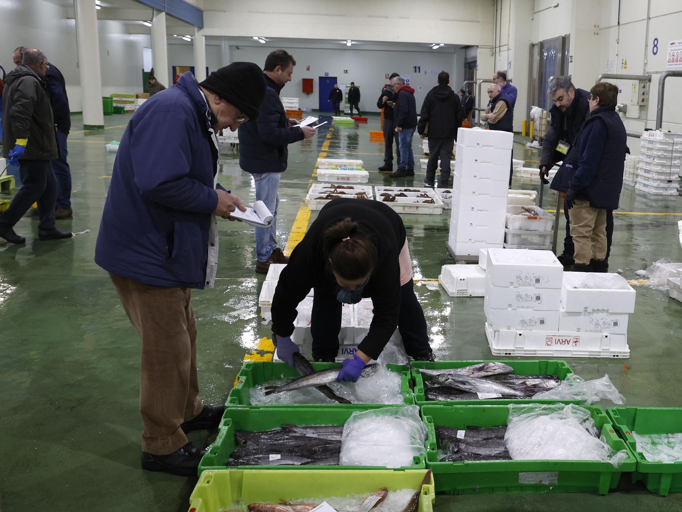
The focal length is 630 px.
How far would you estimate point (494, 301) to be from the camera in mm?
4375

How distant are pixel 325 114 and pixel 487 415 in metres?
31.0

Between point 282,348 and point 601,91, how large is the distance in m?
4.06

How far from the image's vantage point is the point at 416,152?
17.1 m

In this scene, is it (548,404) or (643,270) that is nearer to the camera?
(548,404)

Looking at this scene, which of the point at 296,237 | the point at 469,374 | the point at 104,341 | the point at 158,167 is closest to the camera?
the point at 158,167

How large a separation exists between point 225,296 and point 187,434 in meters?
2.16

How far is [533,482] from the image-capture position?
9.38 feet

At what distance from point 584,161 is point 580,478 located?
11.9 ft

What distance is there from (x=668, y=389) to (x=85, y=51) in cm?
1939

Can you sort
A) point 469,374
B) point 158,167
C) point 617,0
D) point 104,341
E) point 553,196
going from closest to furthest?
point 158,167
point 469,374
point 104,341
point 553,196
point 617,0

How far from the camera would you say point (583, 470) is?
2.83m

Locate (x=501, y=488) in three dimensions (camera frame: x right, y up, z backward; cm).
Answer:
(73, -106, -288)

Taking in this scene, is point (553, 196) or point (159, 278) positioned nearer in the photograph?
point (159, 278)

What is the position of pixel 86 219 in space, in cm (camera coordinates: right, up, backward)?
(-330, 47, -816)

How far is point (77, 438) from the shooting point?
130 inches

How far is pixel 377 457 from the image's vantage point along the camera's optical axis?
2837 mm

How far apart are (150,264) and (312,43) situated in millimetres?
33435

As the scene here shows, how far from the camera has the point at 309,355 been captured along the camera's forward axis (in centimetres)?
410

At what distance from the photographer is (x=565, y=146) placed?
634cm

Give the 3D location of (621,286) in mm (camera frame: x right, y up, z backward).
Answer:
(2046, -225, -4624)

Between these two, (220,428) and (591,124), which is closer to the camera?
(220,428)

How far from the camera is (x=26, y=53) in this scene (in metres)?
6.55
